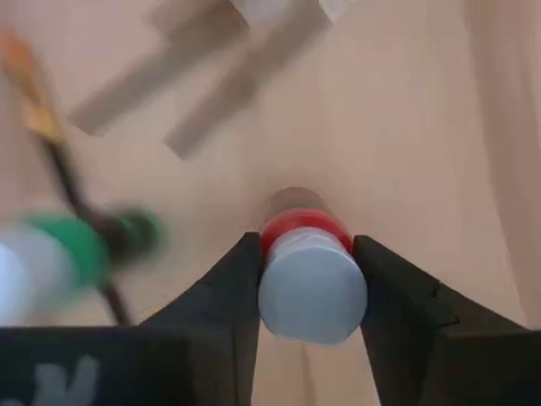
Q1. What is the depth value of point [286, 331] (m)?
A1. About 0.092 metres.

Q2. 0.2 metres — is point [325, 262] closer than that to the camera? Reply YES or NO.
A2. YES

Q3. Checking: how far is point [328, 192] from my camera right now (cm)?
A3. Maybe 19.2 centimetres.

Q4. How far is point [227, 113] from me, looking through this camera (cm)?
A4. Close to 19.4 centimetres.

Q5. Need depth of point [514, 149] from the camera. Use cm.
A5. Maybe 18.4 centimetres.

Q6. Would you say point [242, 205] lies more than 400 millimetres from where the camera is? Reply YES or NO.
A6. NO

